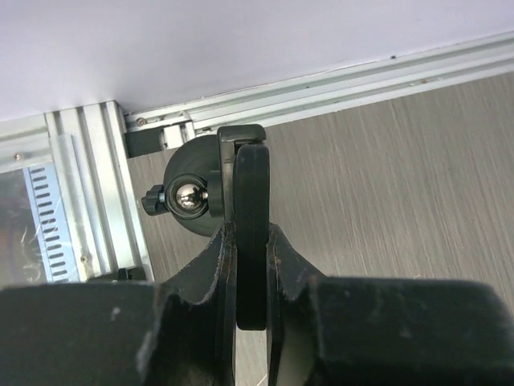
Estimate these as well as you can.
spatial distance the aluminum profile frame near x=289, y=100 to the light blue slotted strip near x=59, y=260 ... 367 millimeters
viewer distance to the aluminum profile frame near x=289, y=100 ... 445 millimeters
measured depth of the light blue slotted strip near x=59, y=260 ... 388 millimeters
